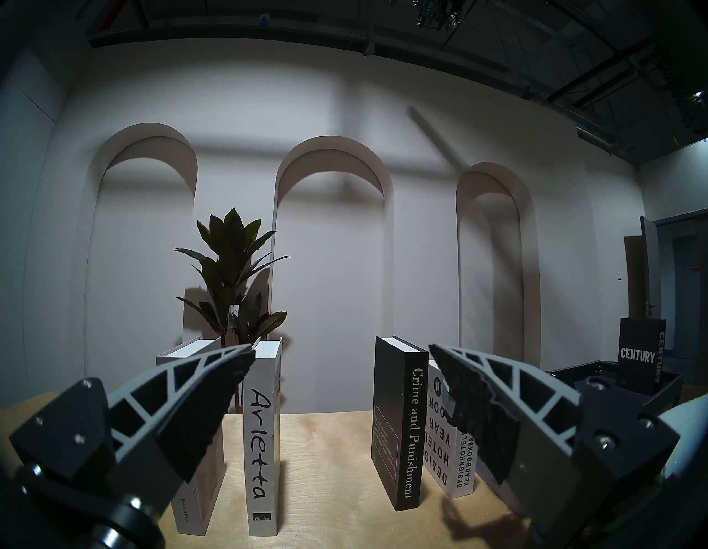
Report the depth value at the spot at pixel <304, 10>. [feet] Roughly is fine. Answer: I'd say 10 ft.
Report the depth value at the spot at pixel <528, 345>. [feet] Roughly is fine. Answer: I'd say 7 ft.
Report the depth value at the spot at pixel <436, 289>. [feet] Roughly is fine. Answer: I'd say 6 ft.
